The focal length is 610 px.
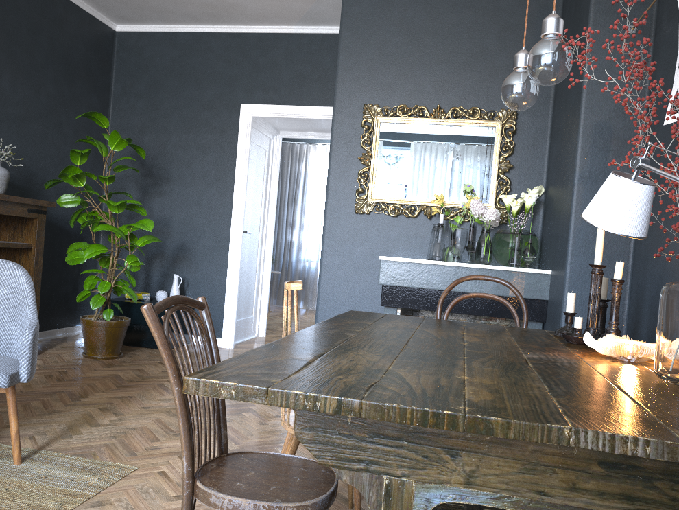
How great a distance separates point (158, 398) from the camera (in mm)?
3657

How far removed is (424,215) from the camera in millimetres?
4224

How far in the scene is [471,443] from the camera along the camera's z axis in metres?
1.12

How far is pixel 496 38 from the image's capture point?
163 inches

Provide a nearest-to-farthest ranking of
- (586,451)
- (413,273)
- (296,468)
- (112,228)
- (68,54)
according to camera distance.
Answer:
(586,451), (296,468), (413,273), (112,228), (68,54)

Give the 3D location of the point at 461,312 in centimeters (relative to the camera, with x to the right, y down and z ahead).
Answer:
(72, 34, 359)

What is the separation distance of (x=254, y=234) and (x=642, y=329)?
4.25 metres

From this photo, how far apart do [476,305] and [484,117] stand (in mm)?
1359

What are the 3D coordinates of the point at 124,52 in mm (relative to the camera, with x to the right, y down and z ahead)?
(-2095, -1970, 5960)

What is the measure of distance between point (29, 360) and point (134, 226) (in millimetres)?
2622

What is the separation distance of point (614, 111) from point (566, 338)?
4.74ft

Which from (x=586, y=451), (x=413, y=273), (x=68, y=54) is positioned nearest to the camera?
(x=586, y=451)

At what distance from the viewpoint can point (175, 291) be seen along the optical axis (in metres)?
5.51

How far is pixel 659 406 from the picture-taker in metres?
1.14

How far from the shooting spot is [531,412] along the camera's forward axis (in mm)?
1004

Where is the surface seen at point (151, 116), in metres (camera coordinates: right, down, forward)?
(-1.82, -1.34, 5.89)

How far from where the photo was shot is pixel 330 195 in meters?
4.36

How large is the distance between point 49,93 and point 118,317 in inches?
77.6

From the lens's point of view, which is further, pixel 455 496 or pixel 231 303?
pixel 231 303

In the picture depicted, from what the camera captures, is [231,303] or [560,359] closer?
[560,359]

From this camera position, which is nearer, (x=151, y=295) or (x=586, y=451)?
(x=586, y=451)

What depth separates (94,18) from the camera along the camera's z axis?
5.64 metres

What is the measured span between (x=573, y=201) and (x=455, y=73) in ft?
5.24
